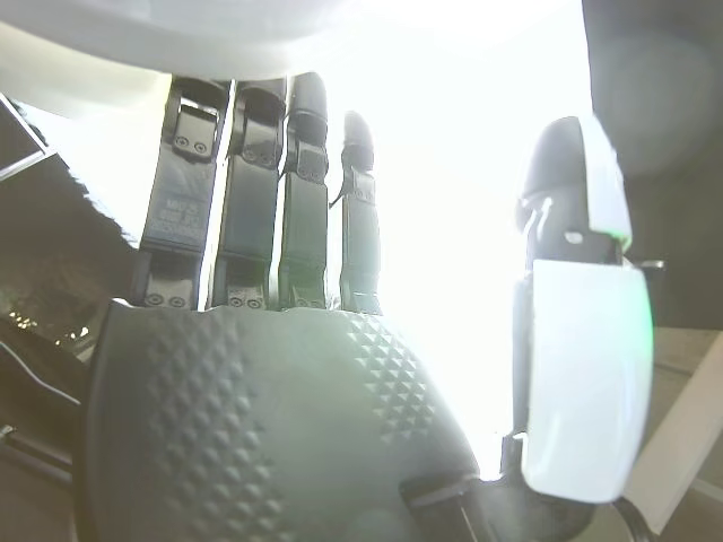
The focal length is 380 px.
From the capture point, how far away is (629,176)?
2.596 feet

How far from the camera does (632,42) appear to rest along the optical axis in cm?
65.7

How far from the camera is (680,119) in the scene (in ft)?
2.25

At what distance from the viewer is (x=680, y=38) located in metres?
0.62
